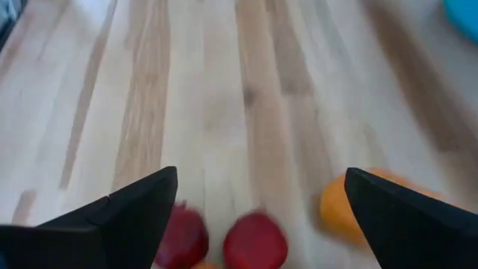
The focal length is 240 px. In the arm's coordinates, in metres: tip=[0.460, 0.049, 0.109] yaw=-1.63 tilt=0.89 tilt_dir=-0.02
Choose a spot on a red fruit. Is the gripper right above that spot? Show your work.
Red fruit: pixel (255, 247)
Going straight down, the gripper lands at: (260, 216)
Gap right in the image ≈ -0.005 m
Gap up in the image ≈ -0.020 m
Image right, in the arm's axes = (cos(yaw), sin(yaw)) = (cos(-1.63), sin(-1.63)) = (-0.059, -0.998)
Image up, in the arm's axes = (-sin(yaw), cos(yaw)) = (0.998, -0.059)
Move = gap right × image right + gap up × image up = -0.005 × (-0.059, -0.998) + (-0.020) × (0.998, -0.059) = (-0.020, 0.006) m
Goal = tip + move = (0.460, 0.049) + (-0.020, 0.006) = (0.440, 0.055) m
Length of the move = √((-0.020)² + 0.006²) = 0.021 m
Lined up (within 0.02 m)? 0.021 ≥ 0.02, so no
